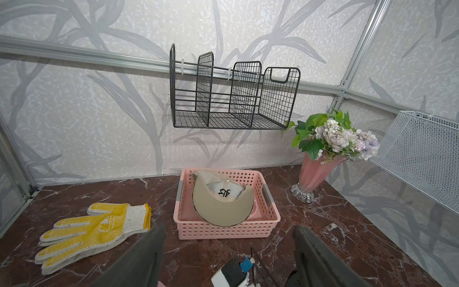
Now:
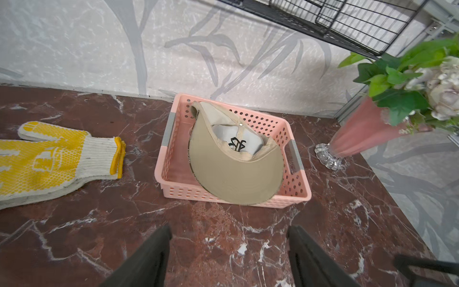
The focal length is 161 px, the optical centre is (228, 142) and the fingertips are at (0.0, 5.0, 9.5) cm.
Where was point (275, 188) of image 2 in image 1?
[248, 212]
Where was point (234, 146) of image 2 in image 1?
[223, 194]
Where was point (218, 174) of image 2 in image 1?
[212, 210]
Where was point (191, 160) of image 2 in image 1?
[195, 205]
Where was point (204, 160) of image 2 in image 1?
[203, 204]
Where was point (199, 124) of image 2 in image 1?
[198, 183]
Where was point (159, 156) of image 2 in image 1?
[175, 208]
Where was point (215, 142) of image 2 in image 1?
[209, 193]
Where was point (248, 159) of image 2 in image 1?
[232, 200]
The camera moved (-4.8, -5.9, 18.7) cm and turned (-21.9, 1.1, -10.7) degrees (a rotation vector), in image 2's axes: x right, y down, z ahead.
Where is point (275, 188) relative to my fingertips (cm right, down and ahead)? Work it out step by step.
In image 1: (248, 212)
Lens distortion: small, but non-square pixels can throw off triangulation
Estimated depth ~ 25.5 cm
Right of the camera ~ 7.5 cm
Down from the camera ~ 6.7 cm
Offset = (right, down, depth) - fingertips = (7.5, 6.7, 25.5) - (0.0, 5.0, 9.5) = (7.5, 1.7, 16.0) cm
Would the fingertips close on that exact spot? no
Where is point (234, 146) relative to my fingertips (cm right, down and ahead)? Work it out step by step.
In image 1: (223, 194)
Lens distortion: small
Corrected for the turn = (223, 194) rotated by (21.9, -1.1, 10.7) degrees = (217, 129)
Parallax in x = 217 - 234 = -17 px
Pixels from centre = 217 - 228 = -11 px
Depth = (focal length * move right - pixels from centre * move ahead) / parallax = (161 * (-4.8) - (-11) * 18.7) / (-17) = (-772.8 - (-205.7)) / (-17) = -567.1 / (-17) = 33.4 cm
Right of the camera = (x - centre x) * depth / focal length = (234 - 228) * 33.4 / 161 = 1.2 cm
Down from the camera = (y - centre y) * depth / focal length = (146 - 142) * 33.4 / 161 = 0.8 cm
Offset = (right, down, depth) - fingertips = (1.2, 0.8, 33.4) - (0.0, 5.0, 9.5) = (1.2, -4.2, 23.9) cm
Would the fingertips close on that exact spot? no
